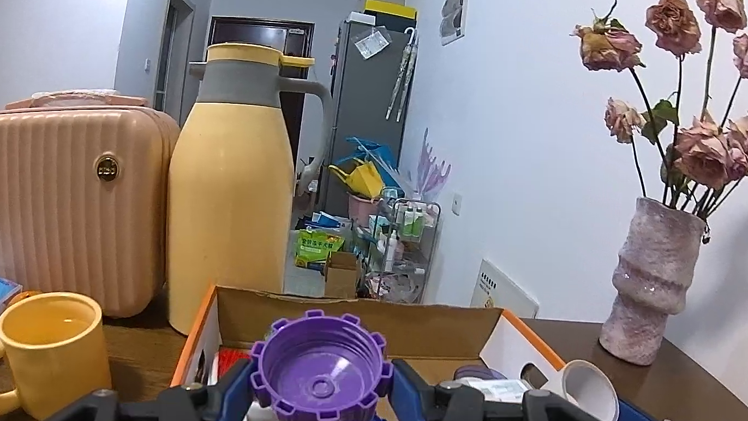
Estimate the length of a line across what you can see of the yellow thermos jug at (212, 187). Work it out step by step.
Real size ≈ 13.2 cm
Opposite edges: (169, 179), (291, 203)
Size in pixels = √((291 - 169)² + (203 - 179)²) = 124 px
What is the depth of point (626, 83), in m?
0.72
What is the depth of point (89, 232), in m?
0.38
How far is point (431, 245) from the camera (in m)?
2.05
